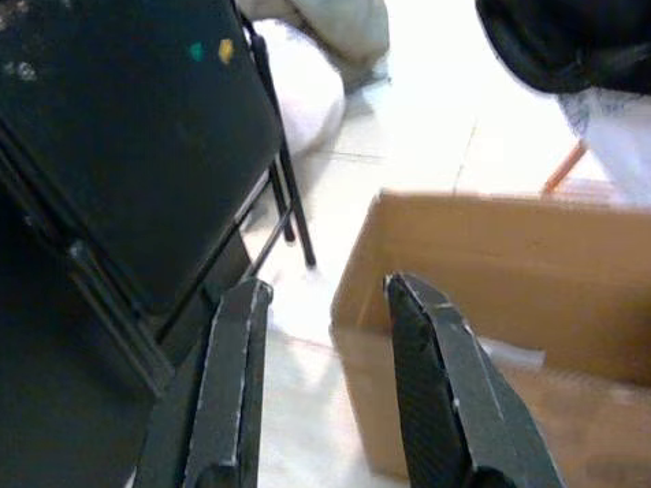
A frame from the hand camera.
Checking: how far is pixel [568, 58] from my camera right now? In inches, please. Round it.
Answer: around 29 in
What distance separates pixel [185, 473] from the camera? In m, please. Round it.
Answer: around 0.06 m
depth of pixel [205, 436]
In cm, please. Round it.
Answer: around 7 cm
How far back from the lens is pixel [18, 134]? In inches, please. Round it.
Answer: around 19 in
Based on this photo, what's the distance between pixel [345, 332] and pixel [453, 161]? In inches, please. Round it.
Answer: around 32 in
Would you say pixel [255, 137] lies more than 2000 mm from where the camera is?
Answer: nope
